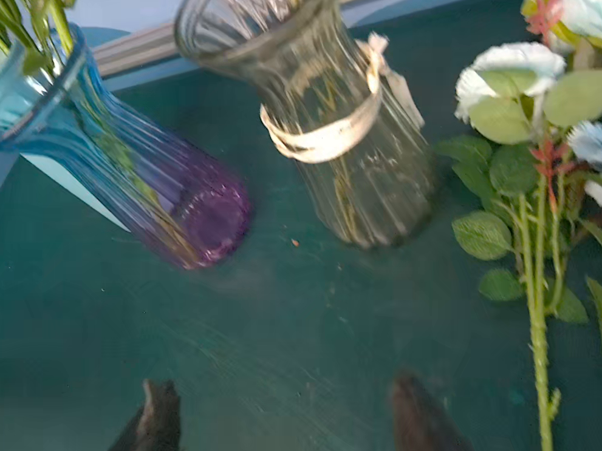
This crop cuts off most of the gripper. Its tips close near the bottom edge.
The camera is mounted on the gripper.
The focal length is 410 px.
Give the straight-line distance between the vase seen at (270, 37) and the tool tip. No need to be exact. Write numbers in words.
Answer: fourteen centimetres
